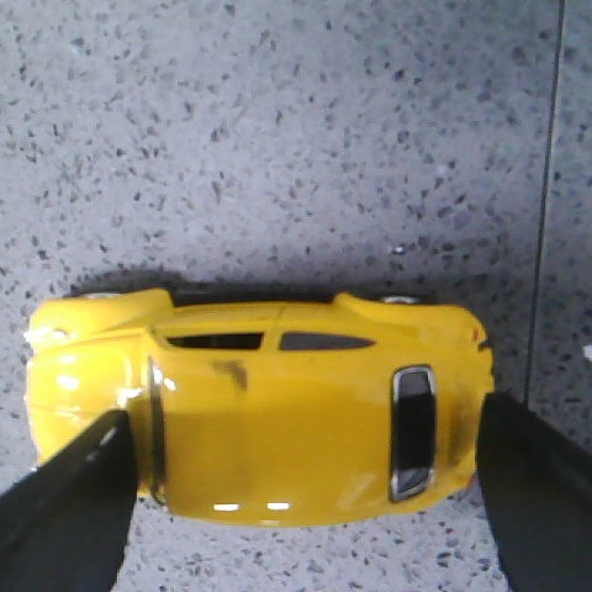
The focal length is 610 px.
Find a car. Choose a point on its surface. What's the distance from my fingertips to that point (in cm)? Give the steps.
Where the fingertips would meet: at (316, 448), depth ~ 11.7 cm
Car: at (278, 412), depth ~ 10.9 cm
Forward = object depth - fingertip depth = 10.9 - 11.7 = -0.8 cm
Right of the fingertips ~ -0.7 cm
Down from the fingertips ~ -0.8 cm
Distance = sqrt(forward**2 + right**2 + down**2) = sqrt((-0.8)**2 + (-0.7)**2 + (-0.8)**2) = 1.3 cm
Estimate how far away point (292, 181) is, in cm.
14.3
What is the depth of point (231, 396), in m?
0.110
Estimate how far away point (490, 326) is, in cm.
14.4
